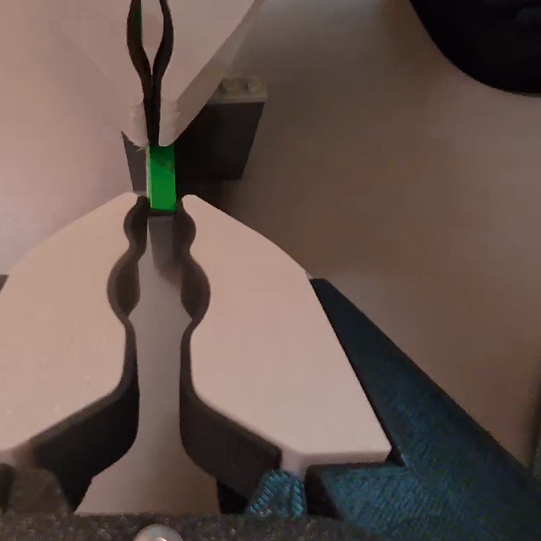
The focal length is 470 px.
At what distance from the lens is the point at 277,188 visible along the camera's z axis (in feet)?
0.708

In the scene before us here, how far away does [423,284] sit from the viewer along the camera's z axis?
0.217m

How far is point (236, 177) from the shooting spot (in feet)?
0.687

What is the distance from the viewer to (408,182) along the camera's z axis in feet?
0.750

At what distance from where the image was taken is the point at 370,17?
0.251 meters

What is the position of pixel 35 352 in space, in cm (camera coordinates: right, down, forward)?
(-3.9, 1.4, 7.1)

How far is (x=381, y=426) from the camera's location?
0.245ft

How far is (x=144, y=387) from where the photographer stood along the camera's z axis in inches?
7.16

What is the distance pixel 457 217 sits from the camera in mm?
229

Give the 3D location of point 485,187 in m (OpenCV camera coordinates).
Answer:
(0.092, -0.039, 0.235)

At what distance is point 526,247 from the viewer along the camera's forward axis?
0.756 feet
